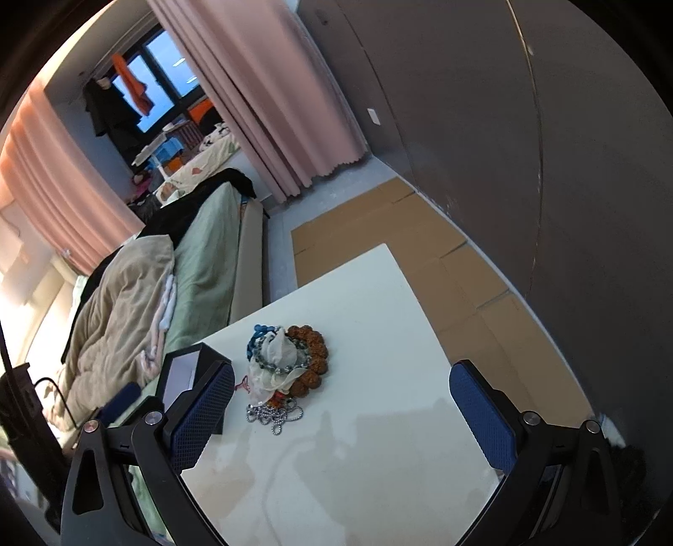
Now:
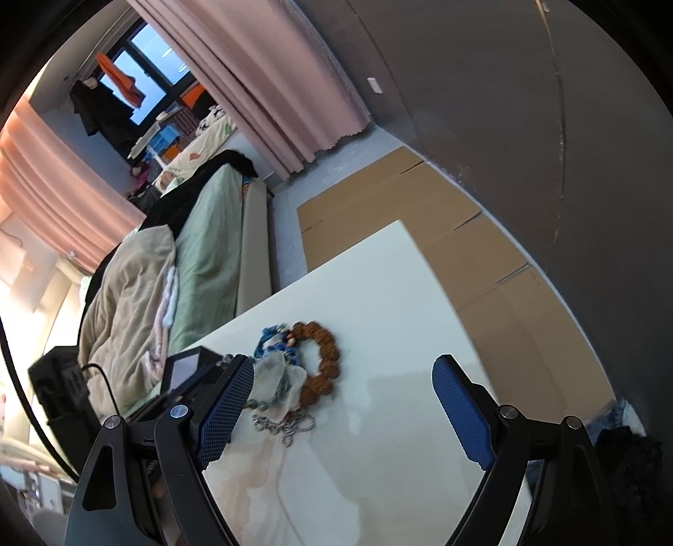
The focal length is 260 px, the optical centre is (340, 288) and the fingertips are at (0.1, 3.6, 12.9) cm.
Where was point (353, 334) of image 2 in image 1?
[340, 337]
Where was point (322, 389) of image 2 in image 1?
[312, 381]
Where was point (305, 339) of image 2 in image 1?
[298, 340]
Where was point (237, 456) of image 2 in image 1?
[228, 446]
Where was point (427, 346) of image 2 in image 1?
[410, 356]
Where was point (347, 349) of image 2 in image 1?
[335, 349]
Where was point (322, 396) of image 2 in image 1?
[311, 390]
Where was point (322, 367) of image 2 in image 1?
[312, 362]
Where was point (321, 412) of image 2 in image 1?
[310, 404]
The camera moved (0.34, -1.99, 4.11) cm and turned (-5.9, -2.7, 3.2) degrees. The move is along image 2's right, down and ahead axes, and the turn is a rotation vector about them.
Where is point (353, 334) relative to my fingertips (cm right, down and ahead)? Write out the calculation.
Match in image 1: (340, 337)
Lens distortion: small
Without the rotation = (340, 337) rotated by (5.9, 2.7, -3.2) degrees = (354, 309)
Disparity in y = 309 − 334 = -25 px
Pixels from centre = 309 − 288 = 21 px
Depth = (focal length × move down − pixels from centre × move ahead) / disparity = (260 × (-1.99) − 21 × 4.11) / (-25) = (-517.4 − 86.31) / (-25) = -603.71 / (-25) = 24.1 cm
Right of the camera = (x − centre x) × depth / focal length = (353 − 340) × 24.1 / 260 = 1.2 cm
Down from the camera = (y − centre y) × depth / focal length = (334 − 288) × 24.1 / 260 = 4.3 cm
Offset = (right, down, depth) − fingertips = (1.2, 4.3, 24.1) − (0.1, 3.6, 12.9) = (1.1, 0.7, 11.2) cm
Between the fingers? no
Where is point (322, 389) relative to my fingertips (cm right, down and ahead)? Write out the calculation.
Match in image 1: (312, 381)
Lens distortion: small
Without the rotation = (312, 381) rotated by (5.9, 2.7, -3.2) degrees = (329, 353)
Disparity in y = 353 − 389 = -36 px
Pixels from centre = 353 − 288 = 65 px
Depth = (focal length × move down − pixels from centre × move ahead) / disparity = (260 × (-1.99) − 65 × 4.11) / (-36) = (-517.4 − 267.15) / (-36) = -784.55 / (-36) = 21.8 cm
Right of the camera ≈ -1.6 cm
Down from the camera ≈ 8.9 cm
Offset = (right, down, depth) − fingertips = (-1.6, 8.9, 21.8) − (0.1, 3.6, 12.9) = (-1.7, 5.3, 8.9) cm
Between the fingers? no
